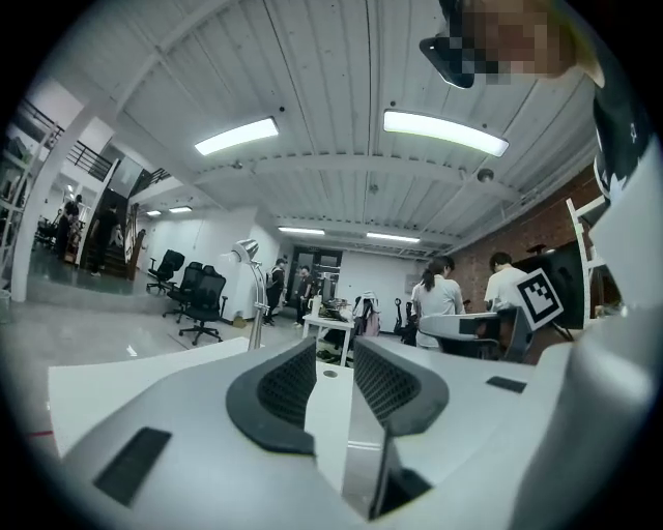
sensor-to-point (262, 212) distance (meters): 3.6
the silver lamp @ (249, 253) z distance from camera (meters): 0.4
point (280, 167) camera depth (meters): 2.0
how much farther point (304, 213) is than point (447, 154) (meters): 2.2
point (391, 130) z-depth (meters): 1.1
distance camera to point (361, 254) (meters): 5.2
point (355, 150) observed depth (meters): 1.8
